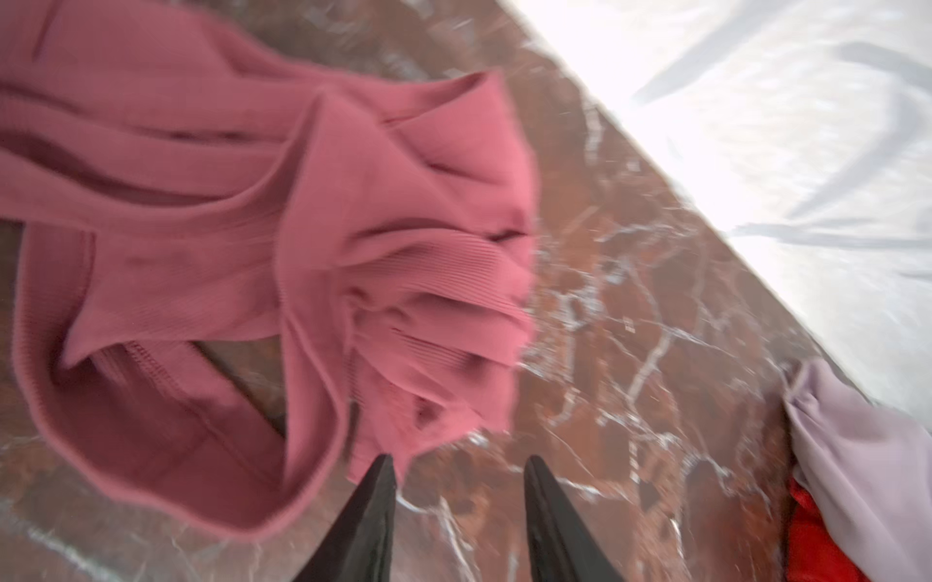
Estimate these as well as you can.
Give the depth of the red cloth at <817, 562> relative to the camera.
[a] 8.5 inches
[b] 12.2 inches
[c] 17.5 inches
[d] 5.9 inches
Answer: b
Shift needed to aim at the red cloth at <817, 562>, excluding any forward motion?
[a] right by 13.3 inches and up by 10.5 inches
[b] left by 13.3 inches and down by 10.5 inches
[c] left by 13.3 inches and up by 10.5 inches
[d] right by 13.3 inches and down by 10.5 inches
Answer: d
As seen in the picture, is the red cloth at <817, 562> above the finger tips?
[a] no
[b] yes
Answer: a
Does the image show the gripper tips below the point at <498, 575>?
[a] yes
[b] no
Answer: b
